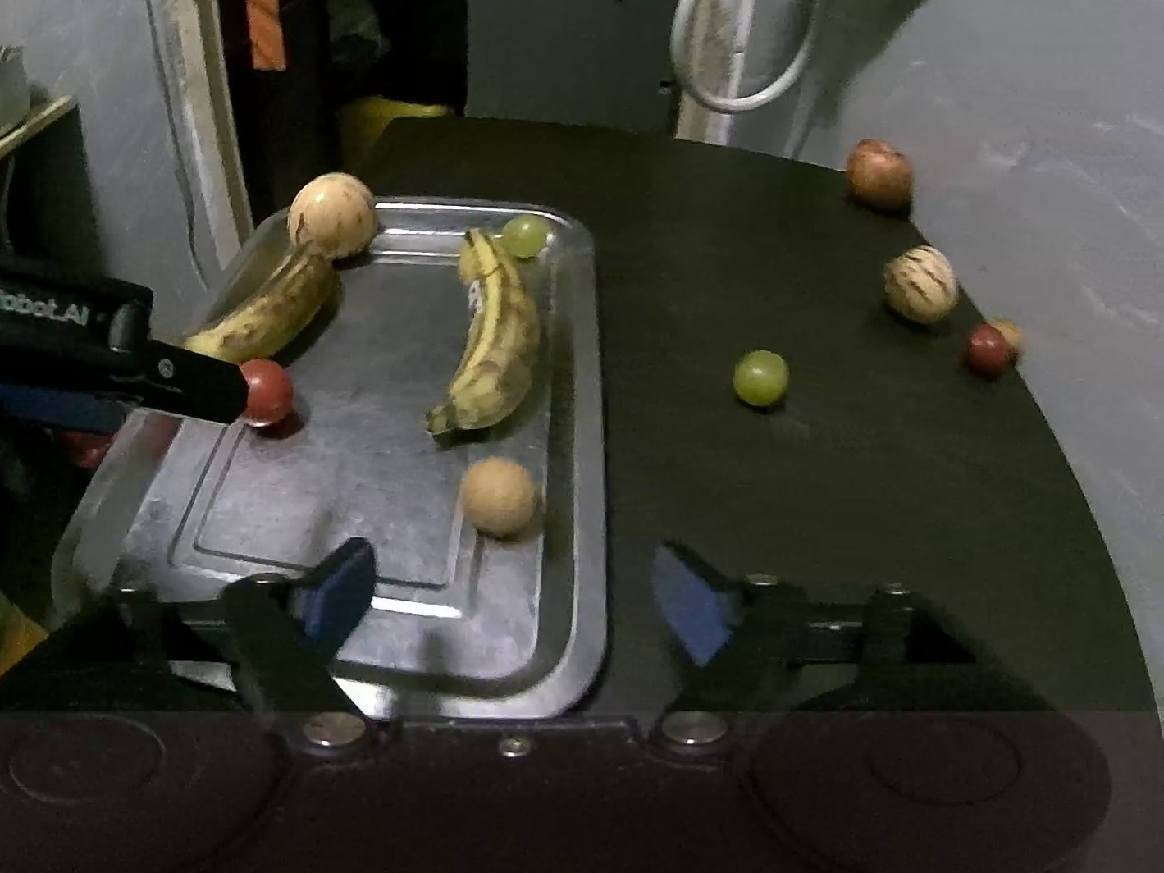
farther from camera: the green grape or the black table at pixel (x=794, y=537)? Looks like the green grape.
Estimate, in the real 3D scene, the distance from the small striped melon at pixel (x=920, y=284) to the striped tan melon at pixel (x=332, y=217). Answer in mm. 353 millimetres or so.
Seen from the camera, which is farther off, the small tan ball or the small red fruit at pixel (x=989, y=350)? The small red fruit is deeper.
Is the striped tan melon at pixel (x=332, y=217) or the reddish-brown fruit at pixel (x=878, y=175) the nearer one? That would be the striped tan melon.
